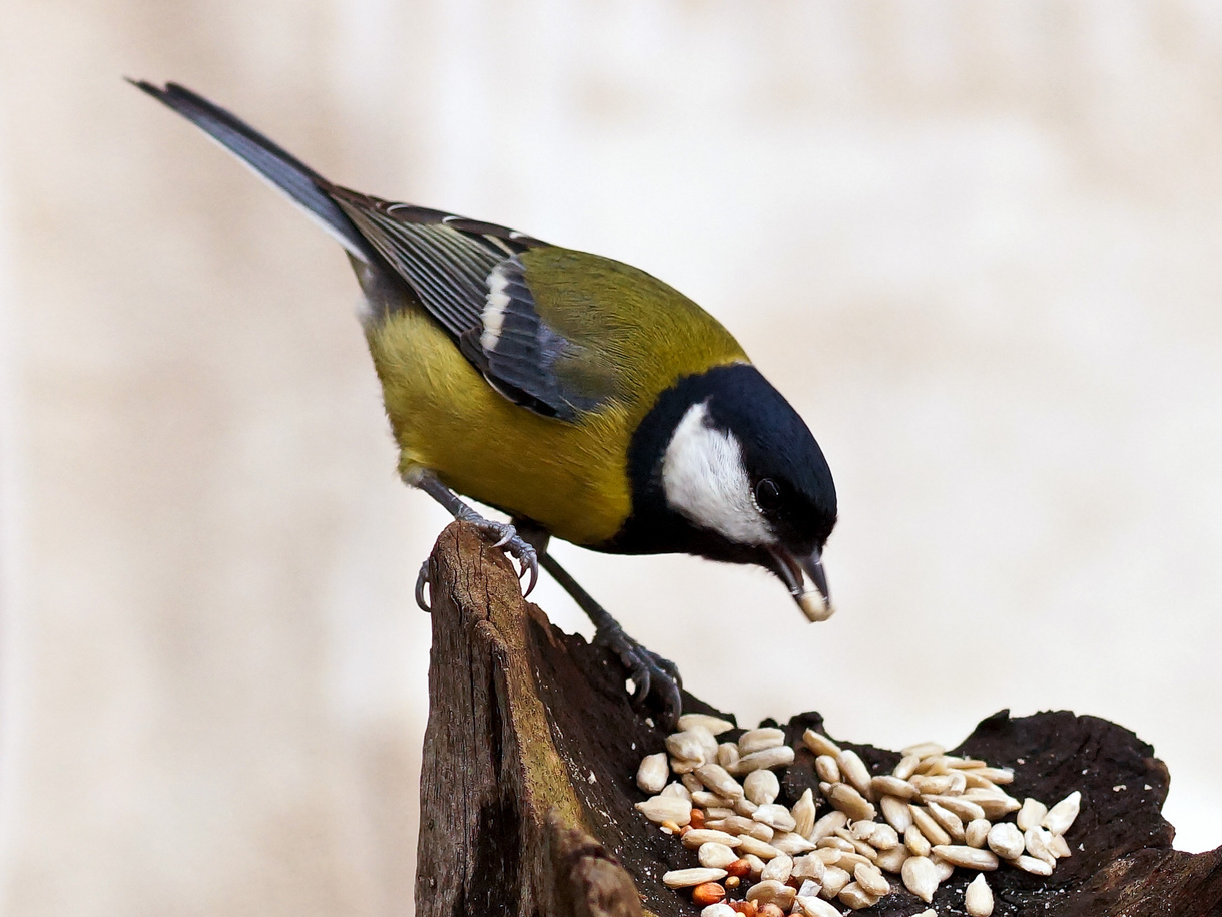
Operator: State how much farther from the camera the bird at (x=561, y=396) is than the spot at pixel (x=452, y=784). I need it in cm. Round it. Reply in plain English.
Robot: Depth-wise, the bird at (x=561, y=396) exceeds the spot at pixel (x=452, y=784) by 5 cm.
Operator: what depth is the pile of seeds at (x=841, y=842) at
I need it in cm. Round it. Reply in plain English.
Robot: The camera sees the pile of seeds at (x=841, y=842) at a depth of 30 cm.
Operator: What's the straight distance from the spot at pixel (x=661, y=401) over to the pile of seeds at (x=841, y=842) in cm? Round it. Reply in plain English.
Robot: The Euclidean distance from the spot at pixel (x=661, y=401) to the pile of seeds at (x=841, y=842) measures 8 cm.
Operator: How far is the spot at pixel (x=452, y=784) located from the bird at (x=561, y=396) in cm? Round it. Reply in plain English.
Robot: The distance separating the spot at pixel (x=452, y=784) and the bird at (x=561, y=396) is roughly 7 cm.
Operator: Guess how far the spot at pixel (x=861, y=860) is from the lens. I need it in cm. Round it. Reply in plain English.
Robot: The picture puts the spot at pixel (x=861, y=860) at a depth of 29 cm.
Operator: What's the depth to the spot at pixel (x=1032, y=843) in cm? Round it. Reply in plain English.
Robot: The spot at pixel (x=1032, y=843) is at a depth of 30 cm.
